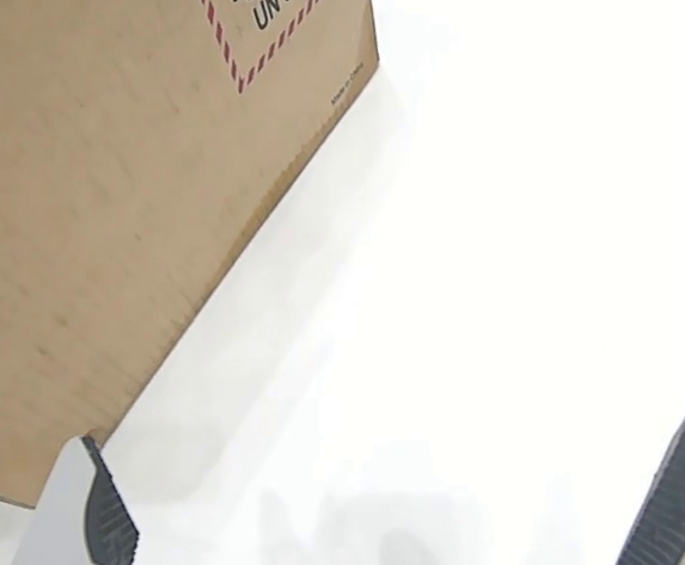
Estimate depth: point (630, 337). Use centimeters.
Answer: Depth: 24.0 centimeters.
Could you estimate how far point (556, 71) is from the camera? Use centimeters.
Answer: 33.2 centimeters or so.
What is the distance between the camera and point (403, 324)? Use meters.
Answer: It's about 0.269 meters away.
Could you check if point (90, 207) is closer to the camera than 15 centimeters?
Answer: No
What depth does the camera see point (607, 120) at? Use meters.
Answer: Approximately 0.306 meters.
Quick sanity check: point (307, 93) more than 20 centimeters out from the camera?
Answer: Yes
